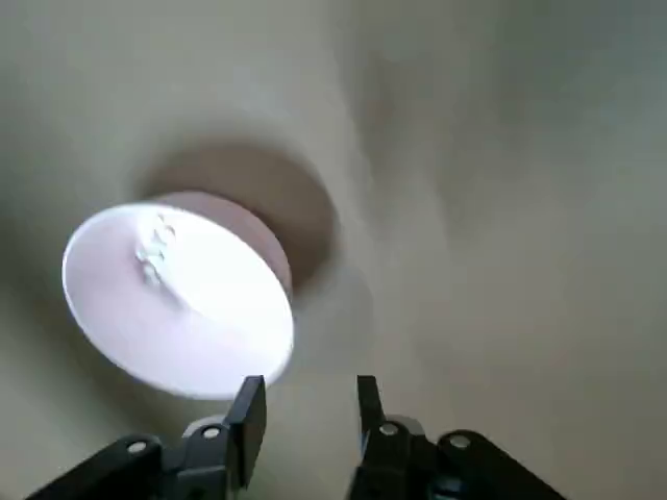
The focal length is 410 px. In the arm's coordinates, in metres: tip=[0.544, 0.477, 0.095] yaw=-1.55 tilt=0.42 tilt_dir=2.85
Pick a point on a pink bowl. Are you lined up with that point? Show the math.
Pink bowl: at (178, 302)
Where the gripper would land: (340, 270)
Offset right in the image ≈ -0.102 m
Offset up in the image ≈ -0.026 m
Image right, in the arm's axes = (cos(yaw), sin(yaw)) = (cos(-1.55), sin(-1.55)) = (0.021, -1.000)
Image up, in the arm's axes = (-sin(yaw), cos(yaw)) = (1.000, 0.021)
Move = offset right × image right + offset up × image up = -0.102 × (0.021, -1.000) + (-0.026) × (1.000, 0.021) = (-0.028, 0.101) m
Target = tip + move = (0.544, 0.477) + (-0.028, 0.101) = (0.516, 0.578) m
Distance to move = √((-0.028)² + 0.101²) = 0.105 m
Lined up (within 0.02 m)? 0.105 ≥ 0.02, so no
